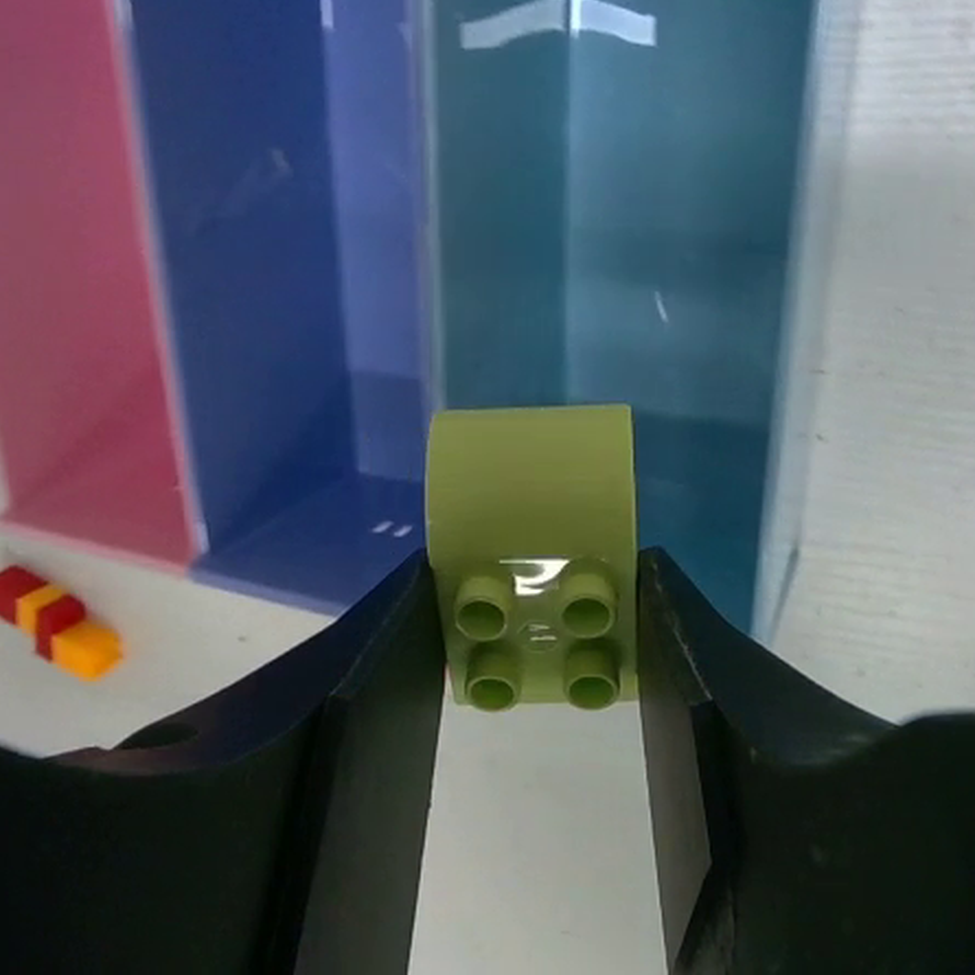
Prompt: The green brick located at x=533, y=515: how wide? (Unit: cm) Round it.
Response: I'd estimate 3 cm.

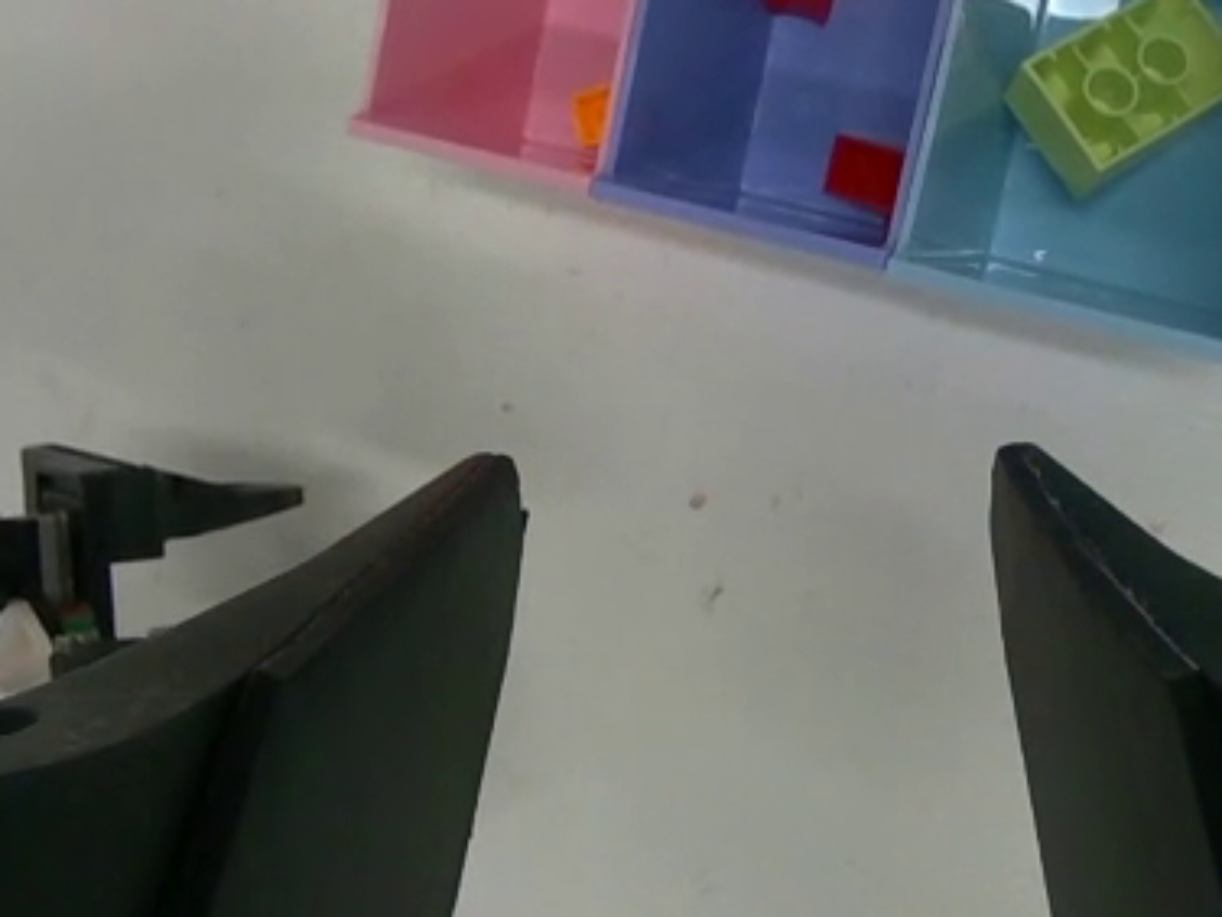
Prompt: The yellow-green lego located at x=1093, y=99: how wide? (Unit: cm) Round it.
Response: I'd estimate 3 cm.

